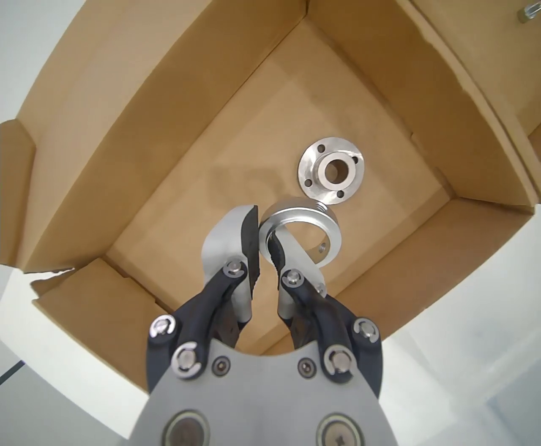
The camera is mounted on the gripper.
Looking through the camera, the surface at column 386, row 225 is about 7.3 inches away.
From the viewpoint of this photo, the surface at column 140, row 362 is 6.8 inches away.
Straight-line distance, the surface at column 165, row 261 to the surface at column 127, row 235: 1.8 inches.
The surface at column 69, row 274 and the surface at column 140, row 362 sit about 4.1 inches from each other.
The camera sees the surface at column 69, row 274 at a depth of 7.0 inches.
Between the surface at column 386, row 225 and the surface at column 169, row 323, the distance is 7.5 inches.
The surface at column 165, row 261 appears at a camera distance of 8.1 inches.
